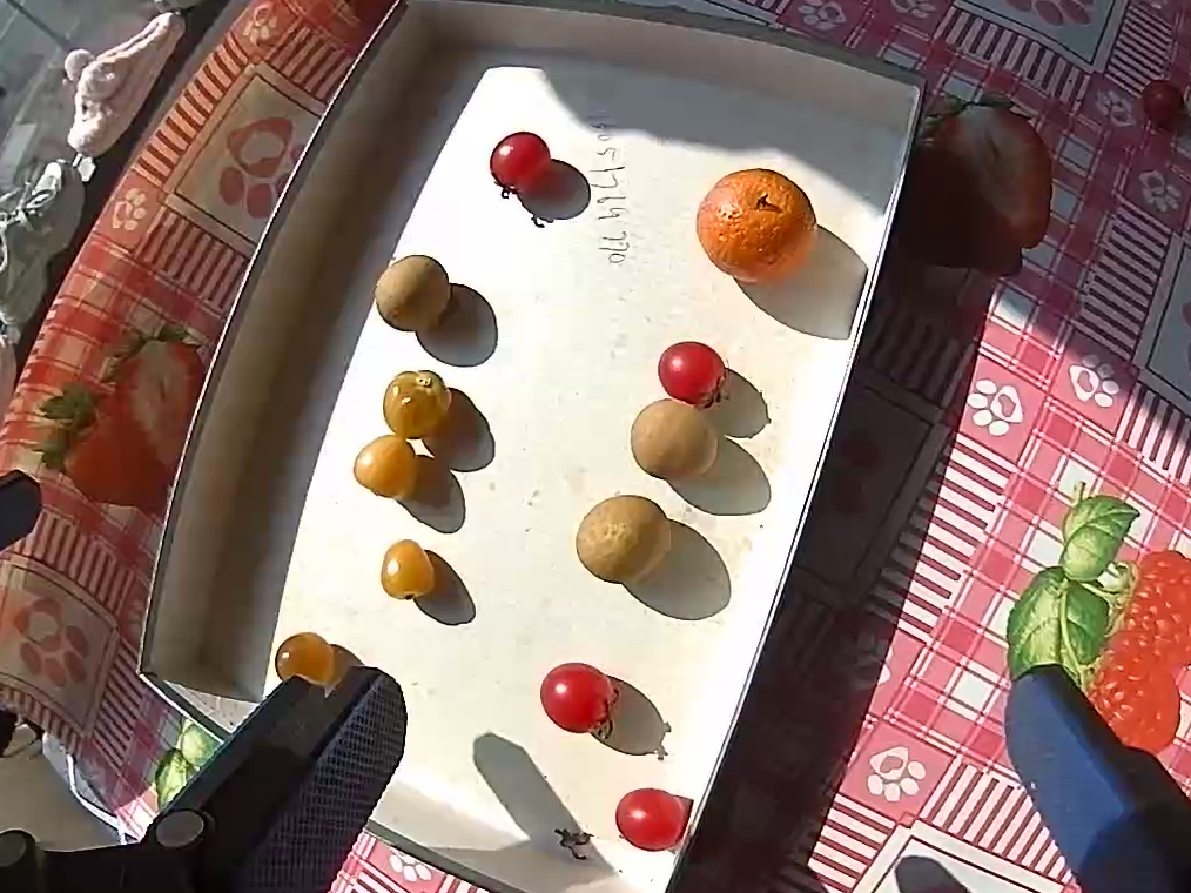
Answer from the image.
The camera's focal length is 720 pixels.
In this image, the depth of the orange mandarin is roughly 20.6 centimeters.
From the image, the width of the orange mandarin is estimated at 3.6 centimeters.
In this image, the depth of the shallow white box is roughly 23.7 centimeters.
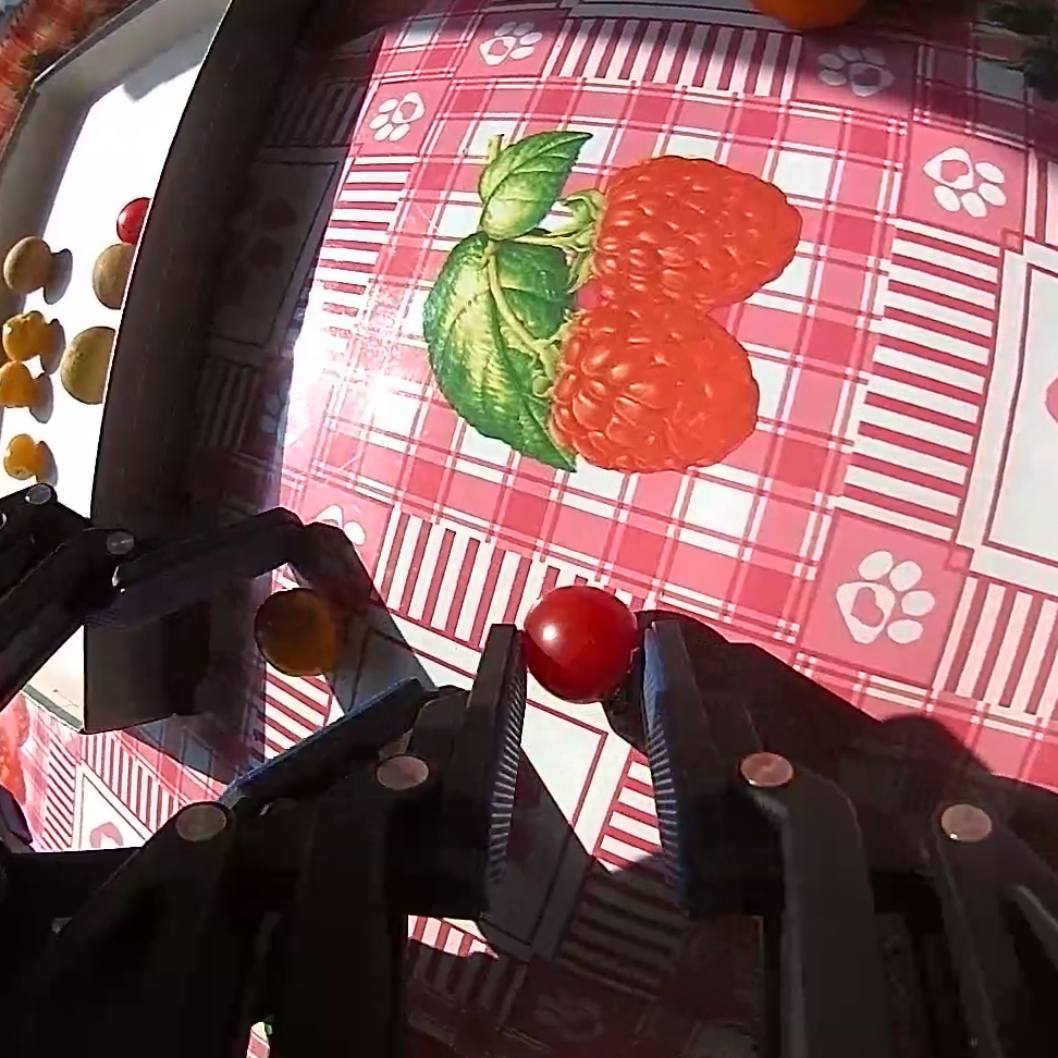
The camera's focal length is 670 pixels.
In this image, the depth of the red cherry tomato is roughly 11.5 centimeters.
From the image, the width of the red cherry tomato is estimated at 2.1 centimeters.
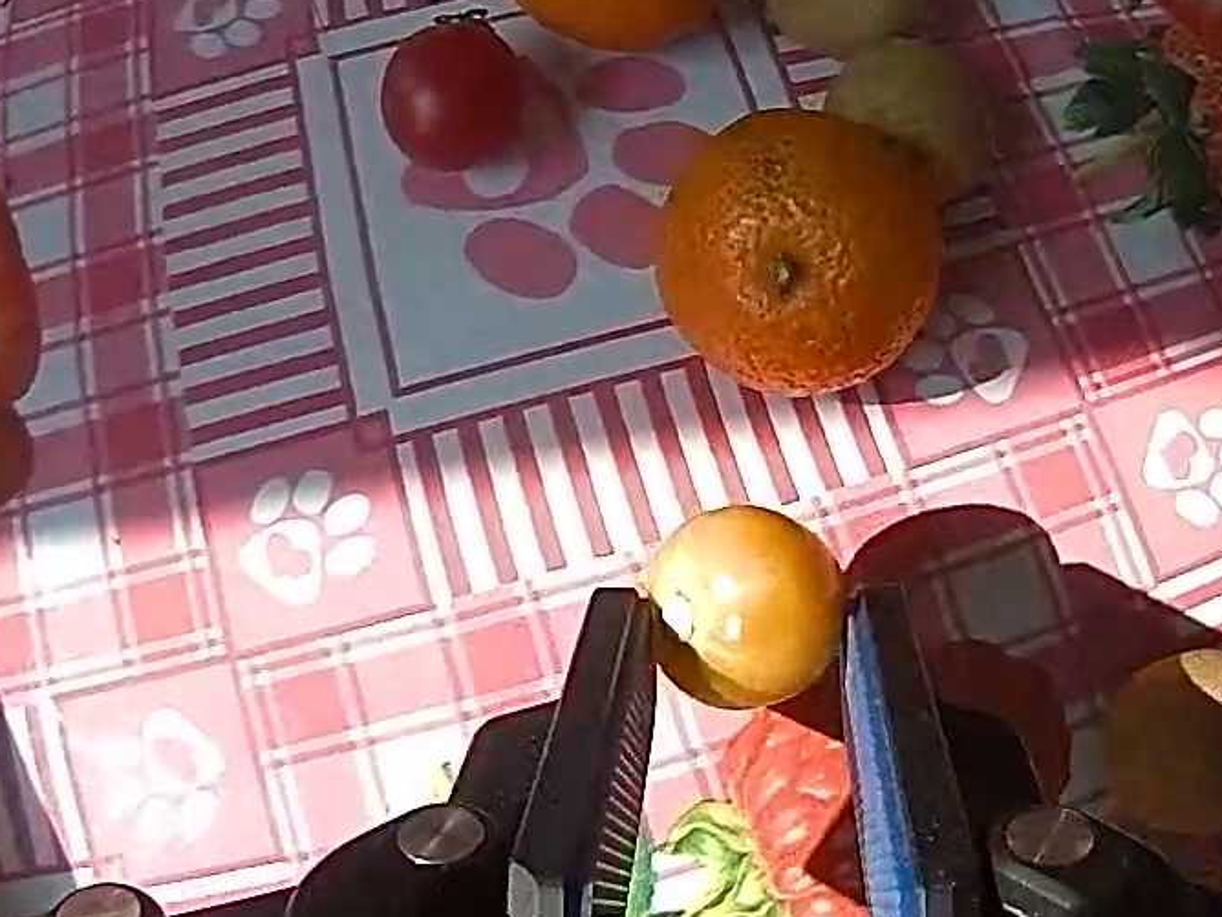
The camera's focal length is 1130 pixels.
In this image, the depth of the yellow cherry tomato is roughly 11.2 centimeters.
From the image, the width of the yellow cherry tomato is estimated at 1.9 centimeters.
